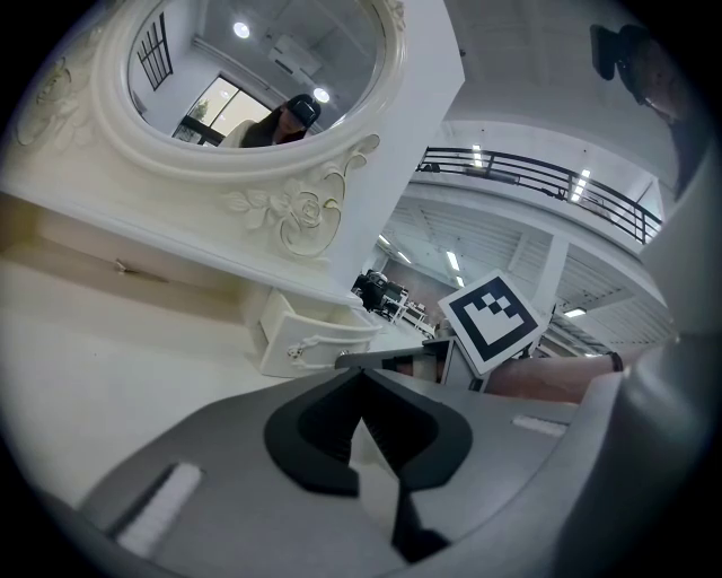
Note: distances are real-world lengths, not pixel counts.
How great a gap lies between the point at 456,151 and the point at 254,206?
398.5 cm

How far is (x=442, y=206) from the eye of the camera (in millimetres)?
2443

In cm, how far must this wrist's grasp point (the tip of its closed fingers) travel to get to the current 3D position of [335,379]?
3.2

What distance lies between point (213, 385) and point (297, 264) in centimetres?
25.5

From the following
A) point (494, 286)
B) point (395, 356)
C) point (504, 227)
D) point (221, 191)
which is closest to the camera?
point (494, 286)

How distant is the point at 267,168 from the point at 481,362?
0.335 metres

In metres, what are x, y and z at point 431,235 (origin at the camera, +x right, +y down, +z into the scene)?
(1.690, -1.239, 3.803)

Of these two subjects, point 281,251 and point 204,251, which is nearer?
point 204,251

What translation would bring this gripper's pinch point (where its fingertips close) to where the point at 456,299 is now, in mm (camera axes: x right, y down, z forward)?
(67, -43, 13)

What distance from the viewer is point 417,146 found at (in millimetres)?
452

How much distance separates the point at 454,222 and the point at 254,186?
363.9 cm

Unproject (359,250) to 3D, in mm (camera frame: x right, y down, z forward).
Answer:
(-4, -106, 479)

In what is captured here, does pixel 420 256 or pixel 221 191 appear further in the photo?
pixel 420 256

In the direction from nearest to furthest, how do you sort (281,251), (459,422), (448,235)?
(459,422) < (281,251) < (448,235)

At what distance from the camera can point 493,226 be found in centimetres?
223.5

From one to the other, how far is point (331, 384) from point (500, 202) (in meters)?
2.863

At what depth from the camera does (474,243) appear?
3193mm

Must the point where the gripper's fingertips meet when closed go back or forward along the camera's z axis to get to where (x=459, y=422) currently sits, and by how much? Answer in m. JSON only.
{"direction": "back", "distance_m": 0.061}

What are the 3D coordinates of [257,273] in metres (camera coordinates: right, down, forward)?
(-0.110, -0.014, 0.165)

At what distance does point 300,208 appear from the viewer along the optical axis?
0.877 ft

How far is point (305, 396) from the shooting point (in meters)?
0.068

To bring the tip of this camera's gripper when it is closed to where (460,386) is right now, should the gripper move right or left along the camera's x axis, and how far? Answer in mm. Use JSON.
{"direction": "right", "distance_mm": 61}

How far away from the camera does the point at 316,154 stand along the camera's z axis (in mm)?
242

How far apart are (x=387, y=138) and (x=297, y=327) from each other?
0.482m

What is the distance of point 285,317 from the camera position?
0.152 m

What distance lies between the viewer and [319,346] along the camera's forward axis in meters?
0.185

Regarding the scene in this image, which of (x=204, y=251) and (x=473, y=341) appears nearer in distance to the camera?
(x=473, y=341)
